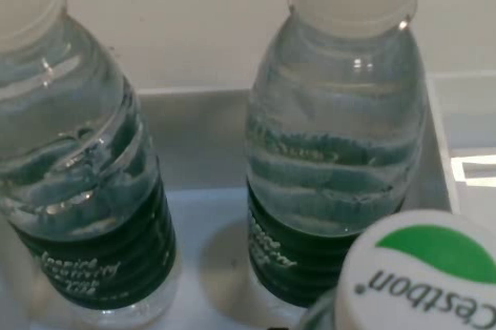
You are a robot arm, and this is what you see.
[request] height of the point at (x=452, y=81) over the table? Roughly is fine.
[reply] The point at (x=452, y=81) is 78 millimeters above the table.
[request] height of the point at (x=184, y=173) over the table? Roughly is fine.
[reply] Relative to the table, the height of the point at (x=184, y=173) is 18 millimeters.
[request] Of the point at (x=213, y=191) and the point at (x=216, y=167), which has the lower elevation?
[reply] Of the point at (x=213, y=191) and the point at (x=216, y=167), the point at (x=213, y=191) is lower.
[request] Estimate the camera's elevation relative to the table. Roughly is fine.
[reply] The camera is 295 millimeters above the table.
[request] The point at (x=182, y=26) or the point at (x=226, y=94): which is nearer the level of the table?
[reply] Of the point at (x=182, y=26) and the point at (x=226, y=94), the point at (x=182, y=26) is lower.
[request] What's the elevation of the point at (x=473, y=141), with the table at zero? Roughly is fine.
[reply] Relative to the table, the height of the point at (x=473, y=141) is 37 millimeters.
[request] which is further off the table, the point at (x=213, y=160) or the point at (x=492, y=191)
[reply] Of the point at (x=213, y=160) and the point at (x=492, y=191), the point at (x=492, y=191) is higher.
